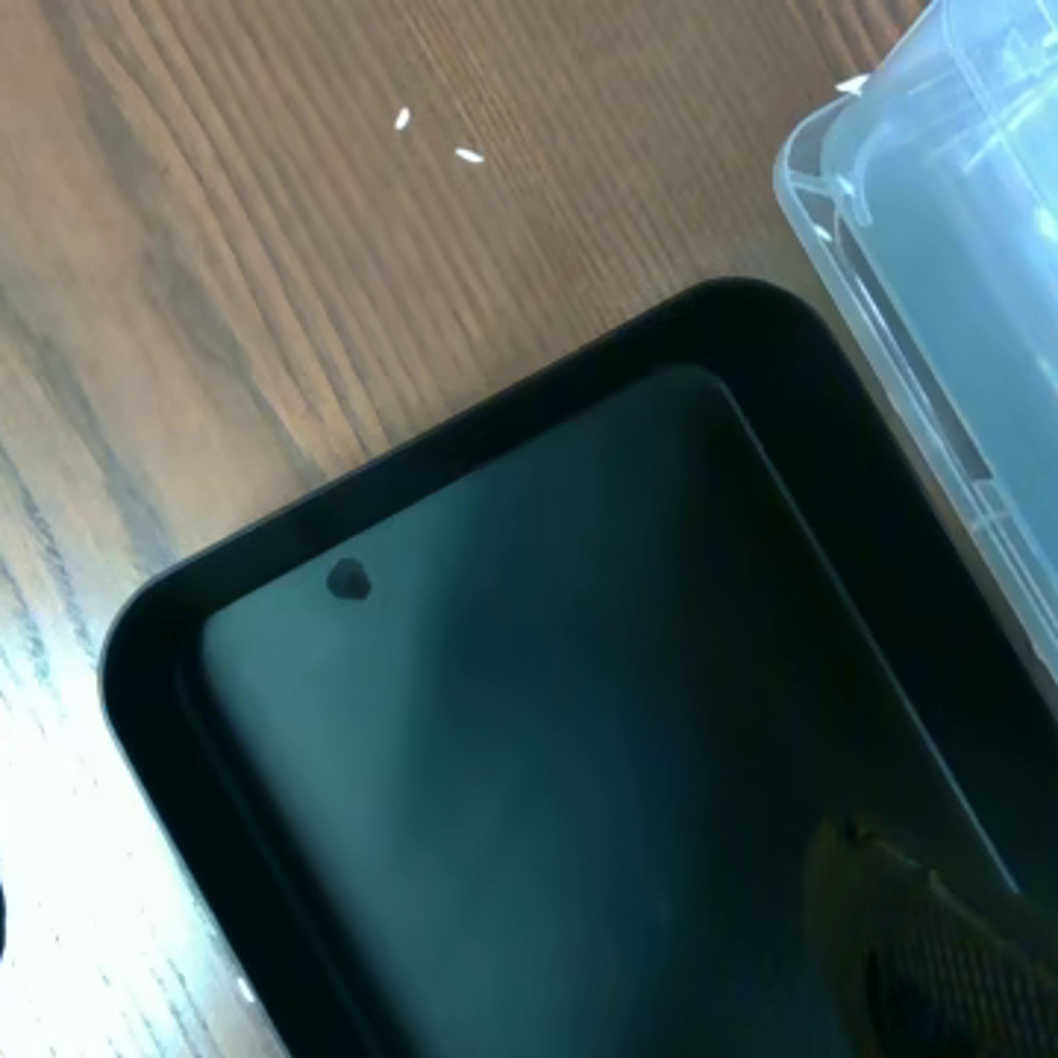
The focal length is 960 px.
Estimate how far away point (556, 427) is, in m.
0.26
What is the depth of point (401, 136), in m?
0.27
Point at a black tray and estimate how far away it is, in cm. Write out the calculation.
Location: (504, 703)
Edges: (268, 1006), (993, 617)
Span in the image = sqrt((993 - 268)^2 + (1006 - 617)^2) = 823 px
Actual span: about 19.7 cm
Distance from the camera = focal length * actual span / span in the image = 960 * 19.7 / 823 = 23.0 cm
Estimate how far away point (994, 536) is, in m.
0.26
